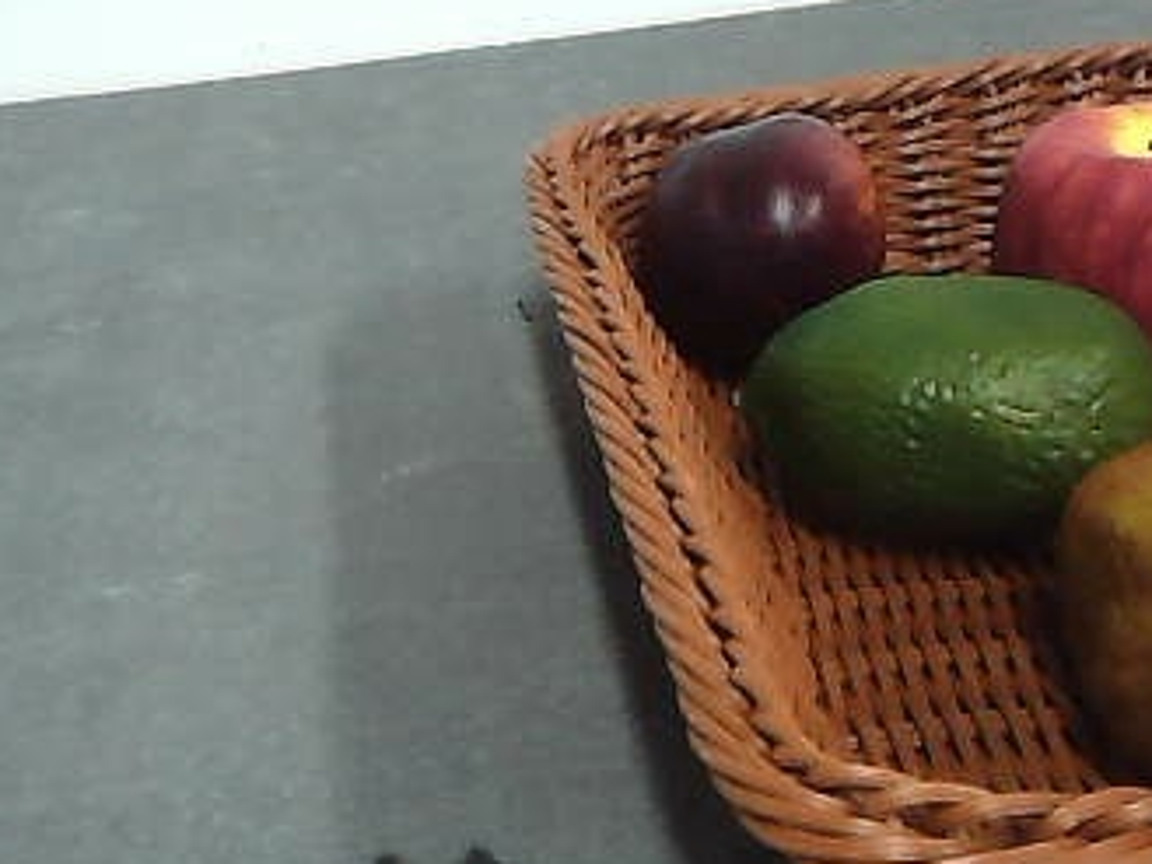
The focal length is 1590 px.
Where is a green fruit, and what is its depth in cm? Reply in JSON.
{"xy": [957, 404], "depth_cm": 30.5}
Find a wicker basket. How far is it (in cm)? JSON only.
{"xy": [936, 729], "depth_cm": 28.9}
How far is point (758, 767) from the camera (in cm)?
21.4
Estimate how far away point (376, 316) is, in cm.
48.7
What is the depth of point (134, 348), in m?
0.48
